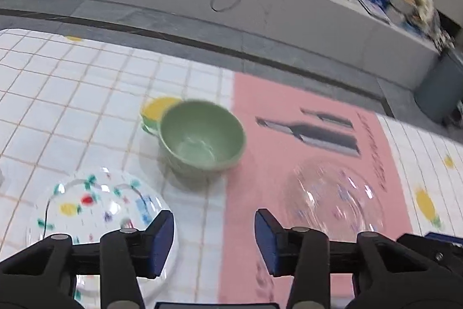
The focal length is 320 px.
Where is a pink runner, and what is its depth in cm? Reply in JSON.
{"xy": [304, 130], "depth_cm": 45.8}
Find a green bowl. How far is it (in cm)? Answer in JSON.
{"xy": [202, 140], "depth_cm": 37.4}
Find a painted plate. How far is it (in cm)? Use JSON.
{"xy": [97, 204], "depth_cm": 29.6}
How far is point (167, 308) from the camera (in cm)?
6.0
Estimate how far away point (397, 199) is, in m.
0.421
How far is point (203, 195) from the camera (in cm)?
34.4
